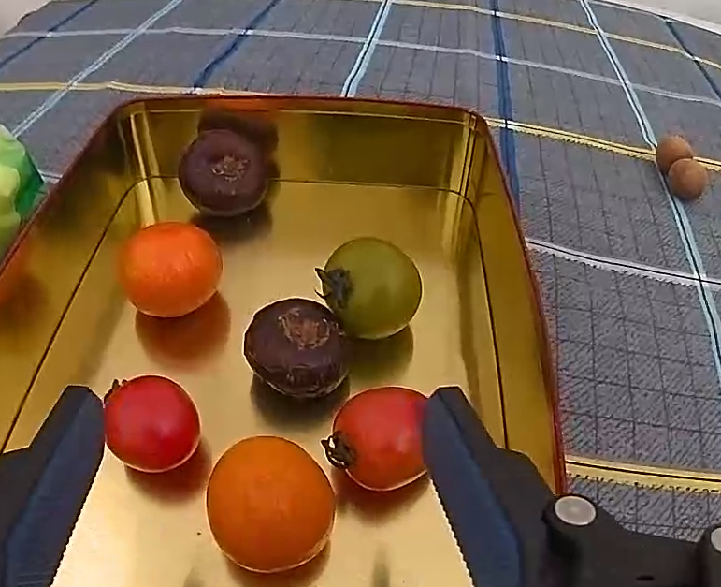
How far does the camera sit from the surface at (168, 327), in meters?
Maybe 0.217m.
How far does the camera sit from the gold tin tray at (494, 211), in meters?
Maybe 0.225m.
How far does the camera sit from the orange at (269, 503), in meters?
Maybe 0.143m.
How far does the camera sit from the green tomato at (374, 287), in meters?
Maybe 0.199m.
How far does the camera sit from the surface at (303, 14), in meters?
Maybe 0.457m.
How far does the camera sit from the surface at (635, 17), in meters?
Maybe 0.523m.
